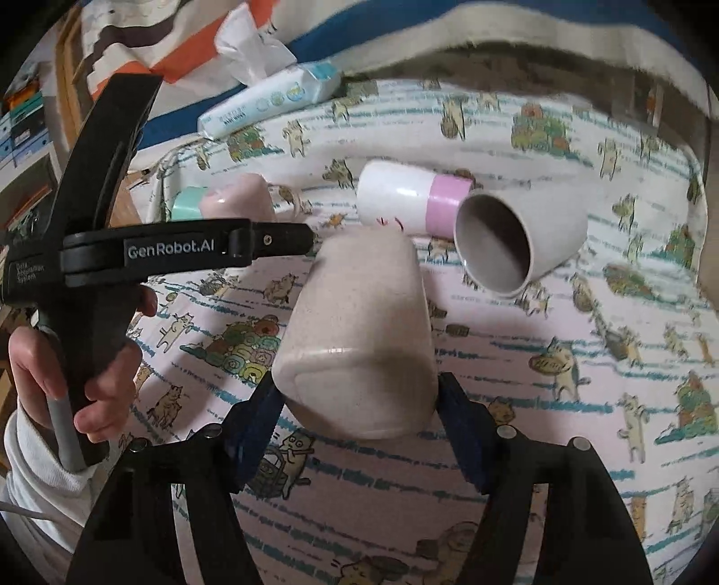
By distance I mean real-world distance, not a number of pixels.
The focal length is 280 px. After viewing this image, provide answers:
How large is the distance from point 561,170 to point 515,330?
8.74 inches

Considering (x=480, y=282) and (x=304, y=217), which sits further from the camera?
(x=304, y=217)

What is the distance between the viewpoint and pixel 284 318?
22.9 centimetres

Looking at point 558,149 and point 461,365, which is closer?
point 461,365

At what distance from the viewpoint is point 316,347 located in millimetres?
97

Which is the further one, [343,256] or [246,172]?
[246,172]

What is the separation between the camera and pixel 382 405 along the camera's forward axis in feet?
0.342

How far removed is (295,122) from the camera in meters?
0.298

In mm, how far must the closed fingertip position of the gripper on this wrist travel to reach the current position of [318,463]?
58

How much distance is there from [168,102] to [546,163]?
0.602m

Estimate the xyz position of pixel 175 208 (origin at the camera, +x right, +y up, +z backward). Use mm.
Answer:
(-305, 159, -365)

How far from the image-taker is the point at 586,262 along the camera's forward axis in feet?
0.726

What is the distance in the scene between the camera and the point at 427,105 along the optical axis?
0.245 m

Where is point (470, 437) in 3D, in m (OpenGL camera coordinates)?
(0.035, -0.043, -0.076)

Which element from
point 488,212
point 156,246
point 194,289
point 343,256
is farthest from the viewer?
point 194,289

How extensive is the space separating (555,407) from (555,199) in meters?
0.158

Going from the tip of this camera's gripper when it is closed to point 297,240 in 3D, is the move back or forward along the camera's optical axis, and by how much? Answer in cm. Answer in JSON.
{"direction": "forward", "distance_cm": 2.8}

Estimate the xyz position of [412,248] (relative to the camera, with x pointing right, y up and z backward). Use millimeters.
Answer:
(32, 34, -164)

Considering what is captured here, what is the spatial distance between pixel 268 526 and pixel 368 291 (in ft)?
0.449

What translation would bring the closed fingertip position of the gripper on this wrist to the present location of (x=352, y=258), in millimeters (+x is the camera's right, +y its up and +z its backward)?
(-5, 60, -14)

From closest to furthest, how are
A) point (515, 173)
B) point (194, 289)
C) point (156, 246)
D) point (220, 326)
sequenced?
point (156, 246)
point (220, 326)
point (515, 173)
point (194, 289)

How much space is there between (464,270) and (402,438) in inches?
6.31

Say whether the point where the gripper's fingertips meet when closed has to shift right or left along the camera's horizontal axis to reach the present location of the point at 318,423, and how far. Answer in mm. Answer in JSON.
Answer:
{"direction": "left", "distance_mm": 20}

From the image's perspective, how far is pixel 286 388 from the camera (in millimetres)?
105

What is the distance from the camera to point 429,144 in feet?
0.884

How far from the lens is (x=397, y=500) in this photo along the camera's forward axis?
0.372ft

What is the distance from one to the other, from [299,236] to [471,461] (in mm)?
143
